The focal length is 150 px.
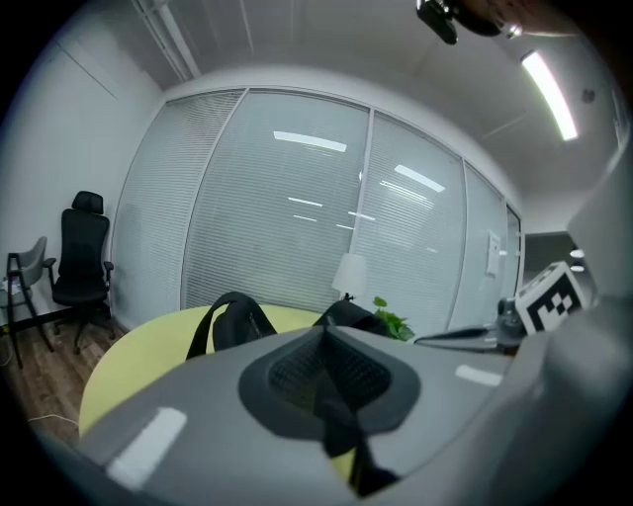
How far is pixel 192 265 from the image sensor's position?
81.5cm

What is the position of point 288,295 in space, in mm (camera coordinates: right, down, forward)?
(-185, 266, 886)

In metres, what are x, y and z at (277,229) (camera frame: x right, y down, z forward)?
(-0.250, -0.141, 0.886)

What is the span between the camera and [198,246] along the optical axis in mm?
821

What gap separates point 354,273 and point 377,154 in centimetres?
94.4

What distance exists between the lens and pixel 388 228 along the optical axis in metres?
0.97

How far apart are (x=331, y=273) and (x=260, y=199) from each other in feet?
2.13

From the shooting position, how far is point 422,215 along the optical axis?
1007 mm

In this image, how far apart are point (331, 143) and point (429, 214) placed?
0.94 m

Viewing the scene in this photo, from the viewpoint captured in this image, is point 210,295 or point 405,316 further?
point 405,316

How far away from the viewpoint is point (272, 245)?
88.1 cm

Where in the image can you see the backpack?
(232,322)

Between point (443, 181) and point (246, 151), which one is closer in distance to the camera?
point (246, 151)

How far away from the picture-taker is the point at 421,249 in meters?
1.00

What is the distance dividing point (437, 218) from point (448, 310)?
0.83 metres

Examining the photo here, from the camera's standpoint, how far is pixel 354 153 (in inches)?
37.37

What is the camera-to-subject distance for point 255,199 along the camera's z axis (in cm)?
87.2

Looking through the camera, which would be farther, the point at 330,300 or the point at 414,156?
the point at 414,156

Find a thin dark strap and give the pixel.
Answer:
(346,435)
